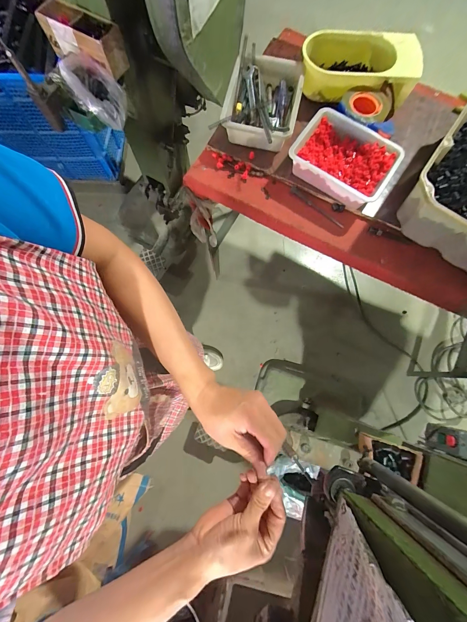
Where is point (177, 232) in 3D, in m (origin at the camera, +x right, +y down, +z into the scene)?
(-0.297, -0.419, 1.414)

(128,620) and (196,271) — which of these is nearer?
(128,620)

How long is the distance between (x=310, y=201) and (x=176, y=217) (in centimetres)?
88.2

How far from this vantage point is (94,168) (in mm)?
1411

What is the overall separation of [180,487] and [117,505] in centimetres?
26.0

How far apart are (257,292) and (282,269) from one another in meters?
0.194

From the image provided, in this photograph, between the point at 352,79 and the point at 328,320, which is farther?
the point at 328,320

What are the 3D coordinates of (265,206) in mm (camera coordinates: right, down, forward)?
(82, -266, 672)

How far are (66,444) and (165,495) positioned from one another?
49.03 inches

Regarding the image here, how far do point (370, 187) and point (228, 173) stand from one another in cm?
35.2

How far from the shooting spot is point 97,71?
741 mm

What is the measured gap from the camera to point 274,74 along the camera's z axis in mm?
687

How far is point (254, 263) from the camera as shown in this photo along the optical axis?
145.6 cm

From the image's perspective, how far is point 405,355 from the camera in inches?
53.51

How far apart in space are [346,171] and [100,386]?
720mm

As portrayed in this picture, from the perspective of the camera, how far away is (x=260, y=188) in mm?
682

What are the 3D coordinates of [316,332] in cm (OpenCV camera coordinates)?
(42.3, 10.8, 134.6)

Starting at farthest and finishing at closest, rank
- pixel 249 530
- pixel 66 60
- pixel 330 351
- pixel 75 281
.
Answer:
pixel 330 351, pixel 66 60, pixel 249 530, pixel 75 281

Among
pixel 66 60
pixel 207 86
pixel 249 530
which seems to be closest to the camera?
pixel 249 530

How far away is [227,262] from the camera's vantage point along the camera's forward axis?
1442 mm

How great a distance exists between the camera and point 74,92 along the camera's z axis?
0.706 m

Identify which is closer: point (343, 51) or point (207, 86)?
point (343, 51)

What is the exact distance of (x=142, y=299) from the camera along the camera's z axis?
0.326m
